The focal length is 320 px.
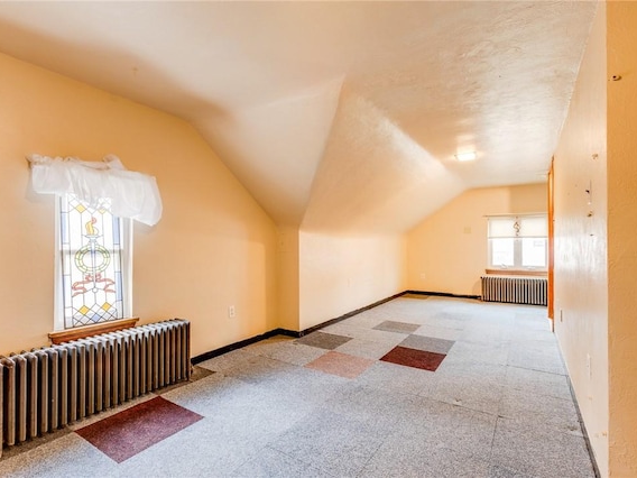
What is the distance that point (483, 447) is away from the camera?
1.93 metres

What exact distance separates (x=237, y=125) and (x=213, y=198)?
84cm

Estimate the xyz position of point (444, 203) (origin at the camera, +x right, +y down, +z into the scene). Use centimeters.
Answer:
(273, -77, 697)

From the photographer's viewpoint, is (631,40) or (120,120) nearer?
(631,40)

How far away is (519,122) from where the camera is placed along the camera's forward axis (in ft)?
10.5

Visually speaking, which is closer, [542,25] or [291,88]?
[542,25]

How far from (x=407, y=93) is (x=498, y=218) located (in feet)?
16.6

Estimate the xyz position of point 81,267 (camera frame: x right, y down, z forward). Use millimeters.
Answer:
(-1824, 220, 2485)

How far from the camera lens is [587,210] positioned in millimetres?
1856

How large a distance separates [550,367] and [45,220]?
4.50 m

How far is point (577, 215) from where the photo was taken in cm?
222

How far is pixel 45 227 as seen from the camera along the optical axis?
7.45 feet

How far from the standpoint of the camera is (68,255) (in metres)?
2.42

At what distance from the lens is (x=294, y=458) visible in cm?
184

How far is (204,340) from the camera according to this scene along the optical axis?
336 cm

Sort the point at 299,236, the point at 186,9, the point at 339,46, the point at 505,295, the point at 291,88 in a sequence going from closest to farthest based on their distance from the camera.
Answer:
the point at 186,9
the point at 339,46
the point at 291,88
the point at 299,236
the point at 505,295

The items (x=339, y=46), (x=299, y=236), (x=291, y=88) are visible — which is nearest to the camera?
(x=339, y=46)

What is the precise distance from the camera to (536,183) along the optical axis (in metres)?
6.16

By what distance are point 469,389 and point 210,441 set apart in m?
2.06

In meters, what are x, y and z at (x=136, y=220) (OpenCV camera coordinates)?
(-1.57, -0.16, 2.79)

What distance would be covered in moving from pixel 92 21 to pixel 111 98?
1.04 metres

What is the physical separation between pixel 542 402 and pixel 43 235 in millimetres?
3873

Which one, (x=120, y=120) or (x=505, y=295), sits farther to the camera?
(x=505, y=295)
